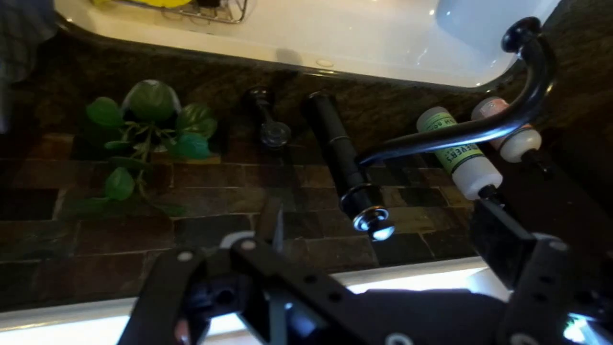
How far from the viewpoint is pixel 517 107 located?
0.974 feet

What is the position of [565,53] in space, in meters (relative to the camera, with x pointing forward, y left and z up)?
(0.636, -0.464, 0.217)

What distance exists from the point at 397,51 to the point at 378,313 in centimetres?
63.6

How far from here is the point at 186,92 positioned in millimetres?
491

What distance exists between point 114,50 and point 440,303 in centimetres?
46.7

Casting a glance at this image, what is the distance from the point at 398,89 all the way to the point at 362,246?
0.27 metres

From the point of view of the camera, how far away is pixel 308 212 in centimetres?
52.3

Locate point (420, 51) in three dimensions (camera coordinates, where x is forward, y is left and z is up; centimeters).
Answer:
(67.1, -21.2, 23.5)

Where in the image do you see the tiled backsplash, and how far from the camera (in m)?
(206, 187), 0.498 m

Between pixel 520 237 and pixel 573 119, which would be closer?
pixel 520 237

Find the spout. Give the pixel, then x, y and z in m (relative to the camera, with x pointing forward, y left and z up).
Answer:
(455,136), at (0.341, -0.142, 0.036)

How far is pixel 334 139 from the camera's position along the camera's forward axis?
1.595ft

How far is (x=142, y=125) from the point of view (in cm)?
41.3

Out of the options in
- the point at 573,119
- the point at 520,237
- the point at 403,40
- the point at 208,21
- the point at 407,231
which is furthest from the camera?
the point at 573,119

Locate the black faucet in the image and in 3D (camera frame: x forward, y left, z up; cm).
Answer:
(352, 174), at (44.1, -5.4, -0.1)

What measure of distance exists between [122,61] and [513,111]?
43.7 cm

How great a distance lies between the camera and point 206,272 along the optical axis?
0.354ft

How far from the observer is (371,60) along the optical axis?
59.3cm

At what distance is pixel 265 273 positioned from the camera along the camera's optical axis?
3.77 inches

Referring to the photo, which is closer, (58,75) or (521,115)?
(521,115)
